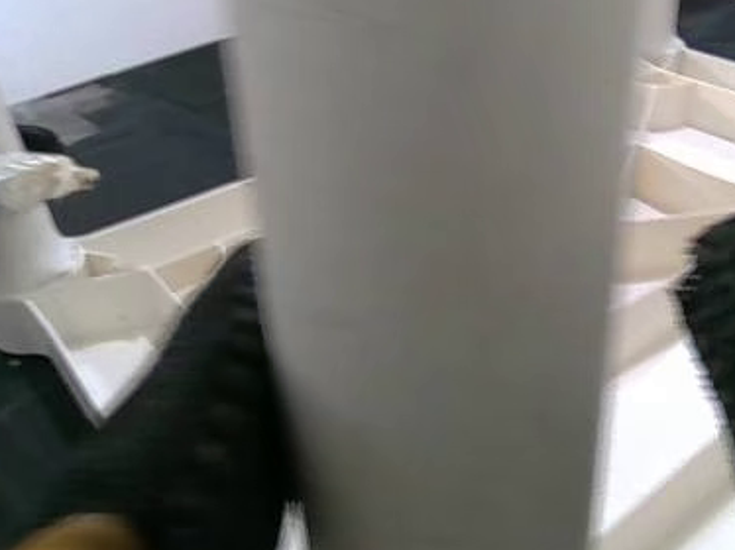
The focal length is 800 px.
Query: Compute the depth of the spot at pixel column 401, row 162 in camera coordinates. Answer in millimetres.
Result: About 63 millimetres
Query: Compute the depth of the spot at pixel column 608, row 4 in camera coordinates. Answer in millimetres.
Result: About 60 millimetres
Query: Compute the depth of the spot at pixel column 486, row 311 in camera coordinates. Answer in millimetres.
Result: About 68 millimetres
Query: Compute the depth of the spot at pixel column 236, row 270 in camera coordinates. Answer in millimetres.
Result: About 88 millimetres
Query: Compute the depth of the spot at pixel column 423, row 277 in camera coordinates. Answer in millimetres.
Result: About 67 millimetres
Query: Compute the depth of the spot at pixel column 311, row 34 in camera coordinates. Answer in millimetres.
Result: About 62 millimetres
